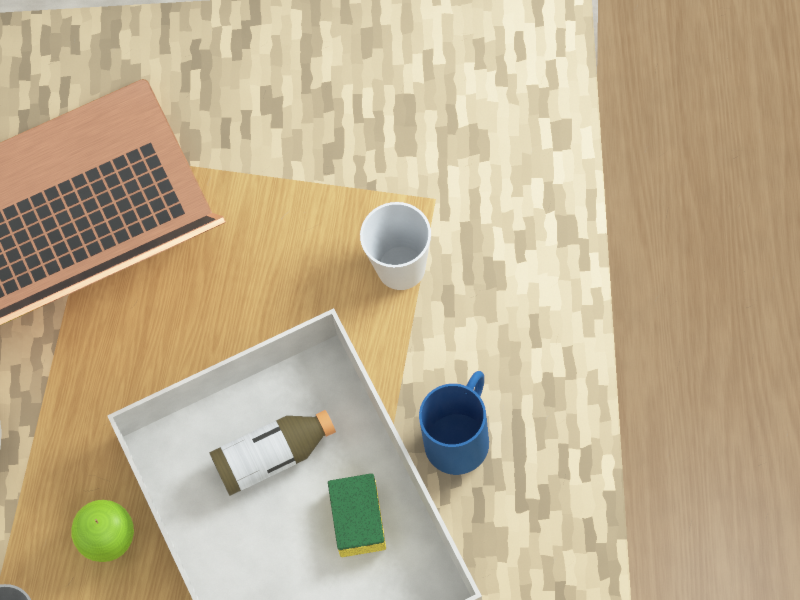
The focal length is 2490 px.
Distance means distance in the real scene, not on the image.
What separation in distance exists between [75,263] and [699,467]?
1181mm

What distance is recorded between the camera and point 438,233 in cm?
311.3

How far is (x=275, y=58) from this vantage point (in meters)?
3.22

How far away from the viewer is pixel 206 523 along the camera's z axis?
2988 millimetres

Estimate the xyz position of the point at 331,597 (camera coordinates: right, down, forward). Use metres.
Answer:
(-0.081, 0.352, 2.943)

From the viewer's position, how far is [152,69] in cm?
322.6

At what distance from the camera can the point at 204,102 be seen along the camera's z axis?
126.12 inches

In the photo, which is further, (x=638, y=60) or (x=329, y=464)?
(x=638, y=60)

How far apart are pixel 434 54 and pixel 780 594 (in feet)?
3.57

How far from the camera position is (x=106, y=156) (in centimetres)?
317.0

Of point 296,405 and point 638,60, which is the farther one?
point 638,60

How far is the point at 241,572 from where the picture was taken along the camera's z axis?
2962 millimetres

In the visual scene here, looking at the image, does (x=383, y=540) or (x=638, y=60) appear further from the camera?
(x=638, y=60)

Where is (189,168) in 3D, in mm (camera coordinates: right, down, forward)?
(-267, -167, 3156)

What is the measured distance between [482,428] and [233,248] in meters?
0.43

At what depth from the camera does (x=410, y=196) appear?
3.13 meters

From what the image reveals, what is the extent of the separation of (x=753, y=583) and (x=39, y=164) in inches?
51.72
